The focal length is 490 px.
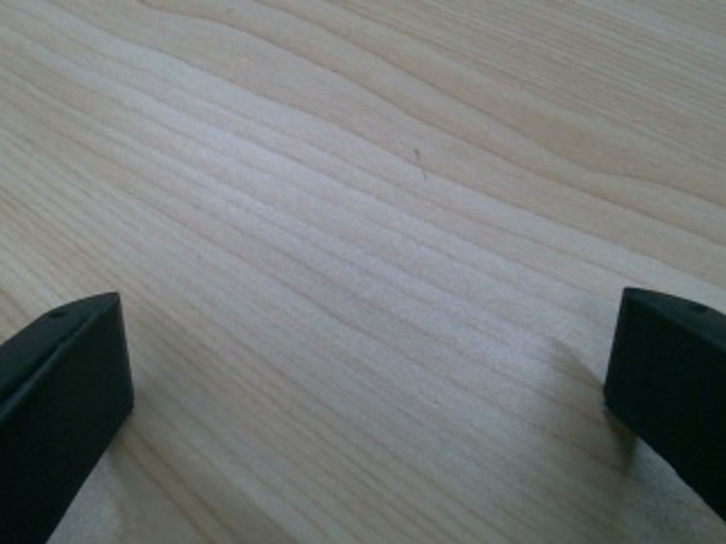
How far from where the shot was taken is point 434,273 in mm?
110

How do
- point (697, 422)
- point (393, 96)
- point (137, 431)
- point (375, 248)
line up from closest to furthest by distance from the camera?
point (697, 422) < point (137, 431) < point (375, 248) < point (393, 96)

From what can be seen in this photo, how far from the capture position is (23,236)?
10.7 cm

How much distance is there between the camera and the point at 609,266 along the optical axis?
0.114 metres

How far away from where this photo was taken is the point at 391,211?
0.117 metres

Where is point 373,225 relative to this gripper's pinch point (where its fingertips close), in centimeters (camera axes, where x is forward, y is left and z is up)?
(0.2, -0.2, 1.7)

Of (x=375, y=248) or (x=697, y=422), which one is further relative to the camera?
(x=375, y=248)

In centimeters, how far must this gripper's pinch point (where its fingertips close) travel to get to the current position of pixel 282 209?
2.9

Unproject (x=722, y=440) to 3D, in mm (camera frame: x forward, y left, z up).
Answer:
(67, -47, -22)

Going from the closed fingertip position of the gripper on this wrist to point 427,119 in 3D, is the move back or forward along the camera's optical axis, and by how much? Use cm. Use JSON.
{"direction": "forward", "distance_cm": 1.8}

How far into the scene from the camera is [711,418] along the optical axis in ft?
0.225

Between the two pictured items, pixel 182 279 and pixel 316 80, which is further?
pixel 316 80

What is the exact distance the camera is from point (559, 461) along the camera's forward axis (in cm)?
9.5

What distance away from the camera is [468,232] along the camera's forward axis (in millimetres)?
115

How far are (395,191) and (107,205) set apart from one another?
0.225ft

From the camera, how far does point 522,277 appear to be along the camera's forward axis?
0.365ft

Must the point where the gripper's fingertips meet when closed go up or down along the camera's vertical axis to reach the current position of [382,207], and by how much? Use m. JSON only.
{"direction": "up", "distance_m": 0.022}

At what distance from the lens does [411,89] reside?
13.5 centimetres

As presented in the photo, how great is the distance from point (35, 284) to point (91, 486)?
46mm

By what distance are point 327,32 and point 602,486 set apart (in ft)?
0.433

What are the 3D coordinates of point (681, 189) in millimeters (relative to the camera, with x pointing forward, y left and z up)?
(125, -77, 20)

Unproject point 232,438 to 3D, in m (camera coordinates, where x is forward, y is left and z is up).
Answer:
(0.092, 0.025, -0.032)

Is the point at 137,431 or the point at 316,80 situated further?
the point at 316,80

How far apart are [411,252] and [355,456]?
0.045 m

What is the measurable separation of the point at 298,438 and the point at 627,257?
0.083 m

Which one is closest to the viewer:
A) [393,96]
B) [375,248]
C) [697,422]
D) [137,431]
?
[697,422]

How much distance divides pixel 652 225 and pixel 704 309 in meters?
0.048
